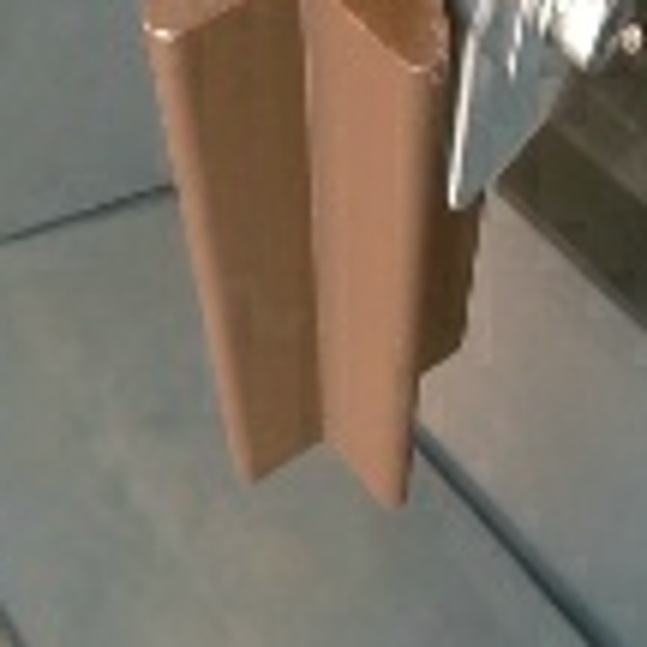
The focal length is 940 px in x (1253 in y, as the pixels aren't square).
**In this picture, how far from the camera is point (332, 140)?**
Approx. 5.0 inches.

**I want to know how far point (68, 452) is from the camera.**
Approx. 20.7 inches.

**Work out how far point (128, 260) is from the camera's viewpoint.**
Approx. 22.4 inches.

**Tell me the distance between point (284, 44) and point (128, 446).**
Approx. 16.7 inches.

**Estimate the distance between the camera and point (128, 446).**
Approx. 20.6 inches.

